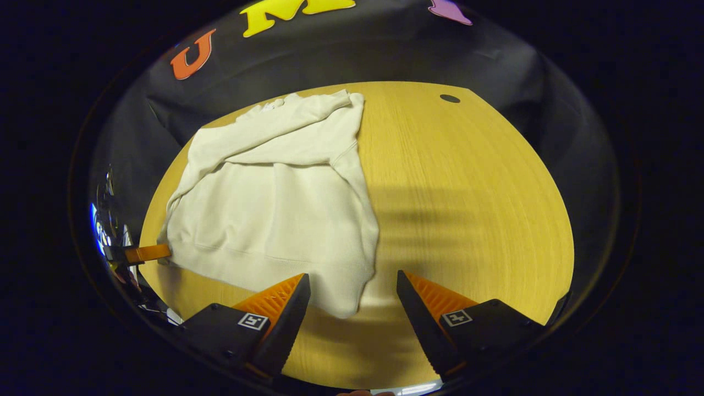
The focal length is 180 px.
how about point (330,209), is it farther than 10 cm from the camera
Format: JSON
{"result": true}

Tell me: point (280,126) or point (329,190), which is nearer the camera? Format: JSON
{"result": "point (329,190)"}

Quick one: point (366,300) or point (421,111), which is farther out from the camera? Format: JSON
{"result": "point (421,111)"}

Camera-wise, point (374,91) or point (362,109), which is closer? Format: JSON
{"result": "point (362,109)"}

